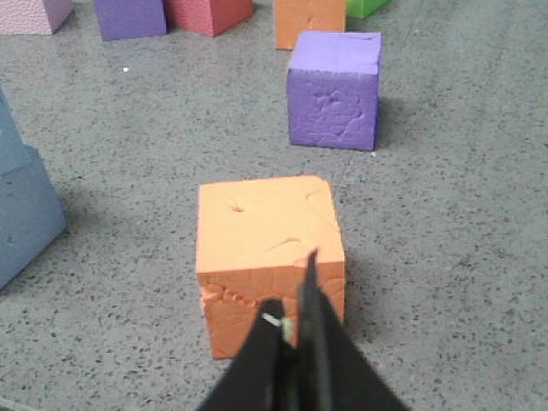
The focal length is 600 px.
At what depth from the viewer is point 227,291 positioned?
0.846 feet

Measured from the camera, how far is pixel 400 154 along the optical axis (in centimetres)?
40.4

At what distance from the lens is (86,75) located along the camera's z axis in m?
0.507

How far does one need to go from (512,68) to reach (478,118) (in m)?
0.087

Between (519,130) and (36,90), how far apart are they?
0.376 meters

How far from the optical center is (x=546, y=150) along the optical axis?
40.0 centimetres

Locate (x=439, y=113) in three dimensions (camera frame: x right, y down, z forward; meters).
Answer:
(0.123, -0.069, 0.441)

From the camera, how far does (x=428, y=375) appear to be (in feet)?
0.906

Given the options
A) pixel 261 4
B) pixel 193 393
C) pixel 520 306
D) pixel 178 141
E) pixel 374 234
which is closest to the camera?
pixel 193 393

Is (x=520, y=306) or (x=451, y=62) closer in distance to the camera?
(x=520, y=306)

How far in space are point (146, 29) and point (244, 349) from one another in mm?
511

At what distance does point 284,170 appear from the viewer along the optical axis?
39.6 cm

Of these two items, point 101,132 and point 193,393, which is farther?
point 101,132

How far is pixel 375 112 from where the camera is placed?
0.388 m

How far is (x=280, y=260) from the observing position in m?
0.253

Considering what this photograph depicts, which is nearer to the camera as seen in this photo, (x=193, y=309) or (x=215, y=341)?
(x=215, y=341)

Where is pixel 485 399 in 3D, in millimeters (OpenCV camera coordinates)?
(93, 85, 266)

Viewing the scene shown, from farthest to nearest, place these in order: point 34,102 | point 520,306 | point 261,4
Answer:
point 261,4 → point 34,102 → point 520,306

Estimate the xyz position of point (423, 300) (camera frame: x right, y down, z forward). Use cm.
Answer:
(7.7, 4.8, 30.9)

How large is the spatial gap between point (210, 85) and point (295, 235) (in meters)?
0.256

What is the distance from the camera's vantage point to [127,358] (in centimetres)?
29.1

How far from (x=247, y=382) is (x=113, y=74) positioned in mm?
461

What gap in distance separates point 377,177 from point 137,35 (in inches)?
11.65
